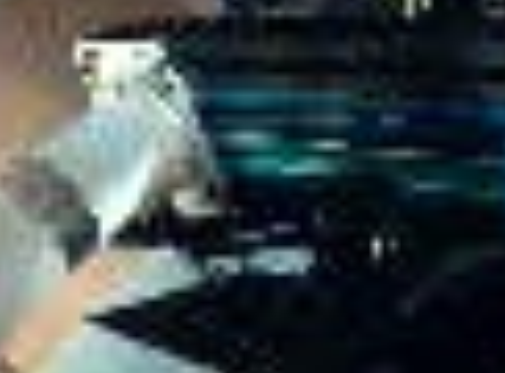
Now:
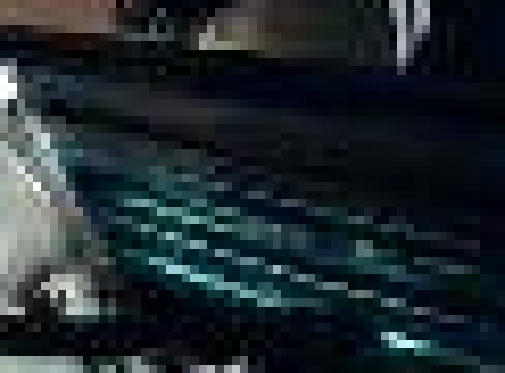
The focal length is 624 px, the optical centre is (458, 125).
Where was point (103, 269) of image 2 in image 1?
[211, 179]
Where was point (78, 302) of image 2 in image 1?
[192, 209]
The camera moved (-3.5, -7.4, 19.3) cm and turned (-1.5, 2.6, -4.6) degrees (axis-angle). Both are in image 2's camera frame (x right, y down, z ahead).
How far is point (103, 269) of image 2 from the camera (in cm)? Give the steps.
Match in image 1: (211, 179)
Lens distortion: too large to triangulate
Depth by eye ≈ 35.2 cm
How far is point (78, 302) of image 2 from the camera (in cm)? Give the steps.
Match in image 1: (192, 209)
Lens distortion: too large to triangulate
Depth by eye ≈ 37.4 cm
